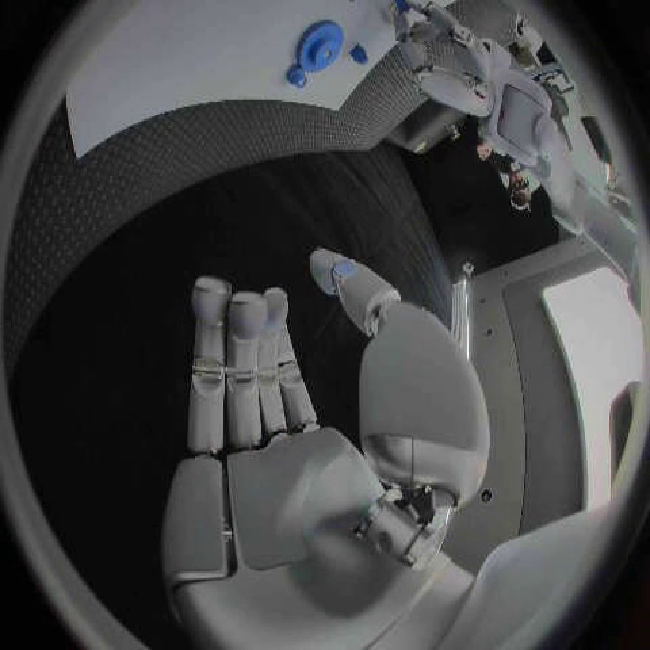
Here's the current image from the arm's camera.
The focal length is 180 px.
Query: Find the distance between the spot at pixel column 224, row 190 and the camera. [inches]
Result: Around 9.8 in
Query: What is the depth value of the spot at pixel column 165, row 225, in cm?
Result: Around 18.1 cm
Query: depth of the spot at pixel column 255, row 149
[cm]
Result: Around 23.8 cm
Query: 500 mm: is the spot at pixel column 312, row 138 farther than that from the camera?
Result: No
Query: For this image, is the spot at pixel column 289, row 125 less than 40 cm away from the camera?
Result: Yes
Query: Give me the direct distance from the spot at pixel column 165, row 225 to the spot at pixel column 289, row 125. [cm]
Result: Around 23.0 cm
